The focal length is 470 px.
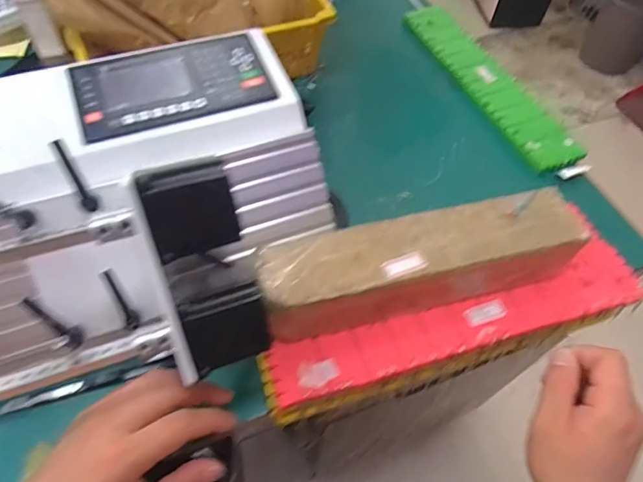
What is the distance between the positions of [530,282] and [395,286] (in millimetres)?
148

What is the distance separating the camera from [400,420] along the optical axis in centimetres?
107.4

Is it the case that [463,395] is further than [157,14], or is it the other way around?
[463,395]

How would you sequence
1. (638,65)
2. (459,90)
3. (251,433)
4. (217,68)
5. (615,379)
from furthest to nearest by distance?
(638,65)
(251,433)
(459,90)
(217,68)
(615,379)

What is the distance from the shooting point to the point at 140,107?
0.408 meters

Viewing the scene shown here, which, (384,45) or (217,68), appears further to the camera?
(384,45)

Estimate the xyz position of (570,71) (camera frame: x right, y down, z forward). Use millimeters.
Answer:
(1019, -695, 1915)

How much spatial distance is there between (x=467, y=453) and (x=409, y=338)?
781 mm

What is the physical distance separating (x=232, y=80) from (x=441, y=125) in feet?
0.985

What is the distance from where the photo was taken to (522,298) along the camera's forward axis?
1.387 ft

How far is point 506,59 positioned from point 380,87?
150.4cm

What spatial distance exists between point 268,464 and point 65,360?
33.06 inches

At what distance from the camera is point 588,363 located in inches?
14.25

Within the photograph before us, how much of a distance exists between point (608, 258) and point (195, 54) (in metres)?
0.442

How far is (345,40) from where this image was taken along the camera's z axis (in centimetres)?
71.3

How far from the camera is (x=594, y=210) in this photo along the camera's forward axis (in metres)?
0.552

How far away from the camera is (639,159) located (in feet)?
5.309

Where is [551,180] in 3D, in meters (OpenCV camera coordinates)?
(0.278, -0.073, 0.564)

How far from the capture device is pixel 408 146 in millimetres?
591

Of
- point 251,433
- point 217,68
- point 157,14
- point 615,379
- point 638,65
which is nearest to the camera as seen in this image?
point 615,379

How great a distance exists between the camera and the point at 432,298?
1.338ft

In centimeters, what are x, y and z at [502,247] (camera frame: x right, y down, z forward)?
(14.7, 0.6, 38.0)
